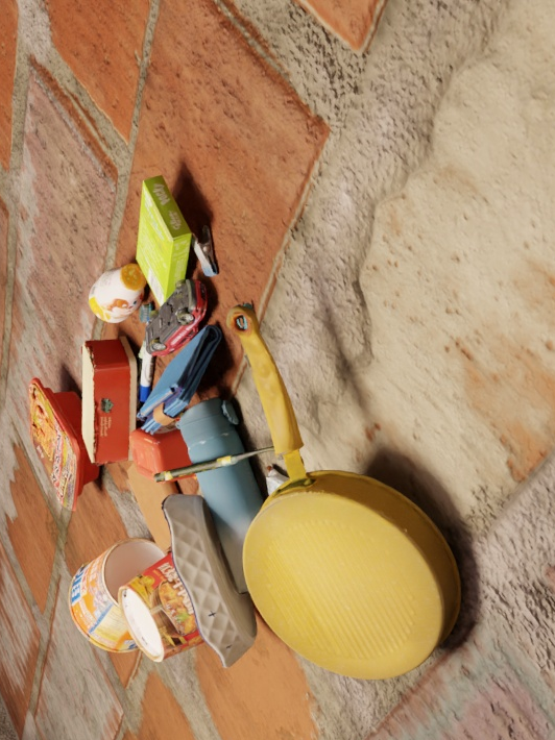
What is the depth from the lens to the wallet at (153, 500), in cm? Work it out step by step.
Edge pixels: (129, 463), (169, 548)
Physical size parallel to the image plane ≈ 13.1 cm
Size in the image = √((169 - 129)² + (548 - 463)²) = 94 px
Focal length ≈ 960 px
Distance from the camera = focal length × physical size / size in the image = 960 × 13.1 / 94 = 133.8 cm
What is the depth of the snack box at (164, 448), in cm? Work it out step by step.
Edge pixels: (129, 458), (183, 440)
Physical size parallel to the image plane ≈ 7.0 cm
Size in the image = √((183 - 129)² + (458 - 440)²) = 57 px
Distance from the camera = focal length × physical size / size in the image = 960 × 7.0 / 57 = 117.9 cm
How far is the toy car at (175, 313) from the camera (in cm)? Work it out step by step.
Edge pixels: (205, 287), (142, 350)
Physical size parallel to the image plane ≈ 10.3 cm
Size in the image = √((205 - 142)² + (350 - 287)²) = 89 px
Distance from the camera = focal length × physical size / size in the image = 960 × 10.3 / 89 = 111.1 cm
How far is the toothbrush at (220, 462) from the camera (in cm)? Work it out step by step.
Edge pixels: (153, 479), (273, 449)
Physical size parallel to the image plane ≈ 13.4 cm
Size in the image = √((273 - 153)² + (479 - 449)²) = 124 px
Distance from the camera = focal length × physical size / size in the image = 960 × 13.4 / 124 = 103.7 cm
